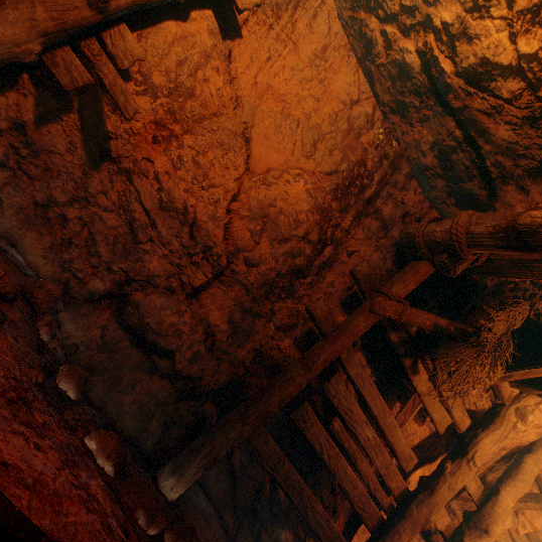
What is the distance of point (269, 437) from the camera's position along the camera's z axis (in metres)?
3.37

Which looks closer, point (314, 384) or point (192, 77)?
point (192, 77)

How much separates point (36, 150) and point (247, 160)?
200 centimetres

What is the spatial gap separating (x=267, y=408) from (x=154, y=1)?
12.3 feet

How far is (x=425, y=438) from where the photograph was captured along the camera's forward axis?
4570 mm

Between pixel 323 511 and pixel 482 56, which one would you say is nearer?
pixel 482 56

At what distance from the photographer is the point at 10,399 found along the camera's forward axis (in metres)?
1.62

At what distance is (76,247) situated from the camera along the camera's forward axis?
3.16m

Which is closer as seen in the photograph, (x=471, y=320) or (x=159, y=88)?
(x=159, y=88)

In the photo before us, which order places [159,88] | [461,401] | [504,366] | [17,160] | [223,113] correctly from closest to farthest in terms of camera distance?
[17,160]
[159,88]
[223,113]
[504,366]
[461,401]

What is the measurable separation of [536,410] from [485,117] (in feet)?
13.0

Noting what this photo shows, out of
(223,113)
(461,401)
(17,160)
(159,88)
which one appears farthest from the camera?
(461,401)

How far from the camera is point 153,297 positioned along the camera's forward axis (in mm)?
3398

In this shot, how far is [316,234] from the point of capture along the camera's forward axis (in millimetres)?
3950

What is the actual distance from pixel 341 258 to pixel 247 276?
1296 mm

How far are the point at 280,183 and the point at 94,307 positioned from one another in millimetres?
2390

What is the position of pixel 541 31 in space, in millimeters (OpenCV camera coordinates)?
(2038, -1801, 2522)

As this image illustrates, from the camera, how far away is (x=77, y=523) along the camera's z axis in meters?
1.31

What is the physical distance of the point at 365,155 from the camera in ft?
13.9

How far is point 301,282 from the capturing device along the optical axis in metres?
3.96

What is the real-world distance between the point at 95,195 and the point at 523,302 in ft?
16.8

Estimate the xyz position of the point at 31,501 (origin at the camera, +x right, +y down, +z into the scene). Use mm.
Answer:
(-910, 876, 1184)

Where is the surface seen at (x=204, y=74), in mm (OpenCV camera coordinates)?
(-695, -2025, 3374)
